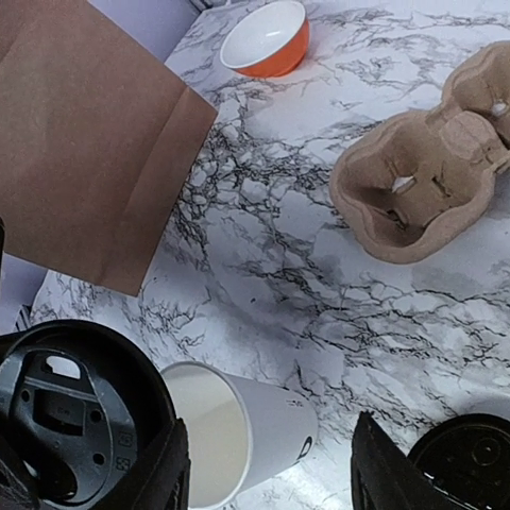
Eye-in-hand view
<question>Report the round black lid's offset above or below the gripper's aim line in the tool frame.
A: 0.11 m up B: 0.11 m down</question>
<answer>B</answer>
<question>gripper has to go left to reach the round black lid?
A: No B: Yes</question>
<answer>A</answer>
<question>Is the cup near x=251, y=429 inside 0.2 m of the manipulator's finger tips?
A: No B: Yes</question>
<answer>B</answer>
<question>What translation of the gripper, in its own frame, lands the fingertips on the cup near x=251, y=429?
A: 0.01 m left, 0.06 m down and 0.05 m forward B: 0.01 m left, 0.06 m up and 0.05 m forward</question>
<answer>A</answer>
